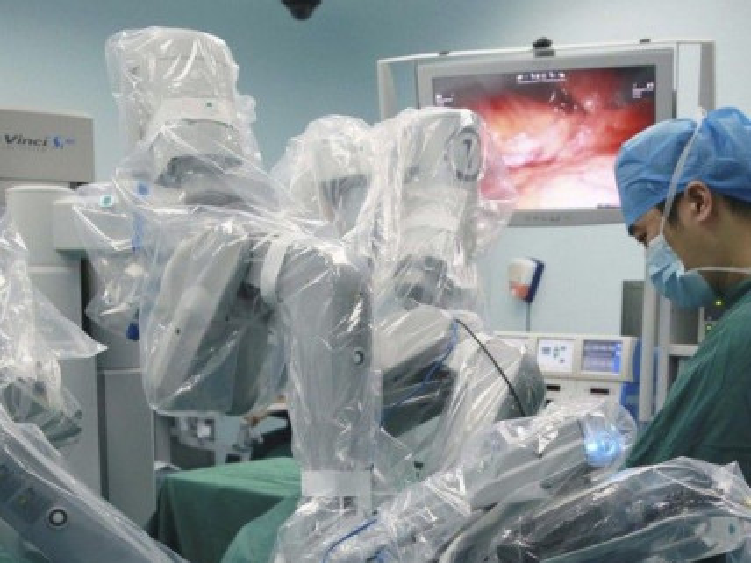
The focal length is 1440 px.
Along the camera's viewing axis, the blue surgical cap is 216 centimeters out.
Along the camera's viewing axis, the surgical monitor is 343 centimeters out.
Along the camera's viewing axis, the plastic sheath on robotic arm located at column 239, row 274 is 185 centimeters out.
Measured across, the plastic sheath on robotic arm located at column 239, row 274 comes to 28 centimeters.
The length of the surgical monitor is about 60 centimeters.
